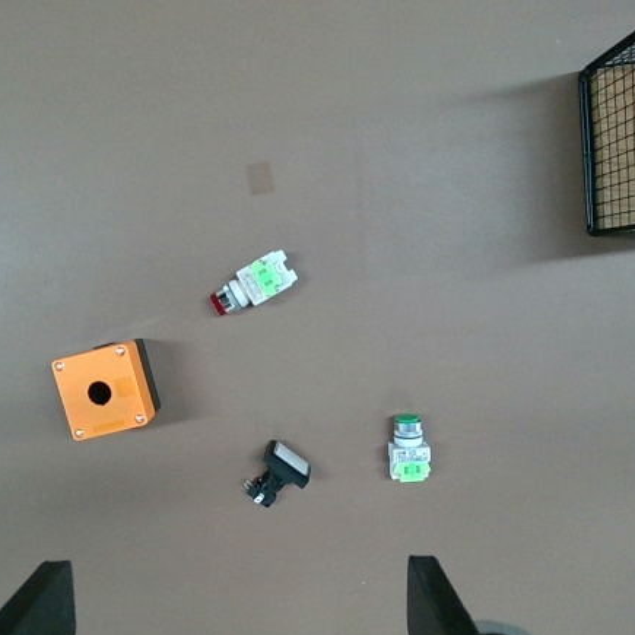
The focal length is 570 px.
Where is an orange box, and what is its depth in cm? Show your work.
Location: (105, 383)
Endpoints: (61, 402), (152, 377)
Size in pixels = √((152 − 61)² + (402 − 377)²) = 94 px
Real size ≈ 8.6 cm
Distance from the camera = focal length × real size ÷ size in pixels = 570 × 8.6 ÷ 94 = 52.1 cm
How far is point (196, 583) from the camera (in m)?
0.605
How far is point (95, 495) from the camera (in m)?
0.591
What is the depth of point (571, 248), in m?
0.559
